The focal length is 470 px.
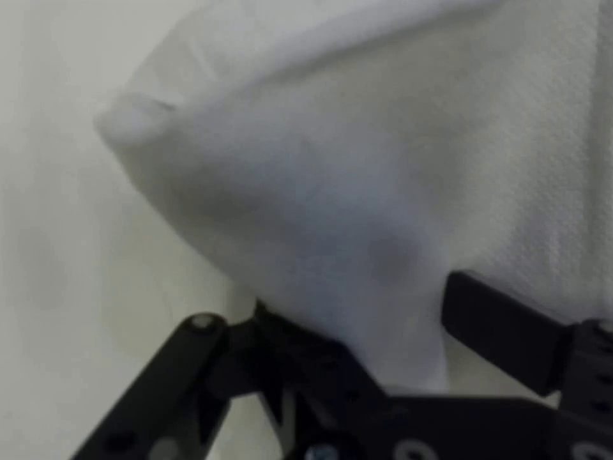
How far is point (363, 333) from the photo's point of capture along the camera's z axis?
137mm

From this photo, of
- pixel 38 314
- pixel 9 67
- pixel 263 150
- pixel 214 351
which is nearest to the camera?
pixel 214 351

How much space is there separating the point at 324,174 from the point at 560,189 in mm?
71

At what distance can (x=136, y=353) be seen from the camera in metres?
0.192

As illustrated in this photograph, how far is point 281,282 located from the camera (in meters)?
0.128

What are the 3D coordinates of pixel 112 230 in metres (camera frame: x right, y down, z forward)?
(-0.075, 0.000, 0.177)

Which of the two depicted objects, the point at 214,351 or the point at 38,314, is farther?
the point at 38,314

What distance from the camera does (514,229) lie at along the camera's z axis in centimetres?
14.5

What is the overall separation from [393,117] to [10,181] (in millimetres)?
144

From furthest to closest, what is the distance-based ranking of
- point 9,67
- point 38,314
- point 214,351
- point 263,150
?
point 38,314, point 9,67, point 263,150, point 214,351

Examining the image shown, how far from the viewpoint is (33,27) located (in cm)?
15.8

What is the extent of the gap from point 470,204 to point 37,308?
172 mm

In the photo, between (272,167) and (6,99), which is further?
(6,99)

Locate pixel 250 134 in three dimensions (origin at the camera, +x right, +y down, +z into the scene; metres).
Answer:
(-0.015, -0.026, 0.129)

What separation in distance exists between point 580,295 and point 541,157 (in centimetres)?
4.4

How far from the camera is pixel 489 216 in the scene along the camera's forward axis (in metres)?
0.145

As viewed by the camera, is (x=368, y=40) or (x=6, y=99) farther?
(x=6, y=99)

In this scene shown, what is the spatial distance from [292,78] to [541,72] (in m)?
0.071

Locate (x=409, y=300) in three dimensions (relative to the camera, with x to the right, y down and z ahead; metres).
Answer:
(0.032, 0.022, 0.147)

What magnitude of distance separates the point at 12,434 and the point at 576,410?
0.750ft

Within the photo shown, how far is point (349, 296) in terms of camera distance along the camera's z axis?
13.3 centimetres

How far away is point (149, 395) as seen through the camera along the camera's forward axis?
0.091m

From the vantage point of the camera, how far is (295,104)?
13.2 centimetres
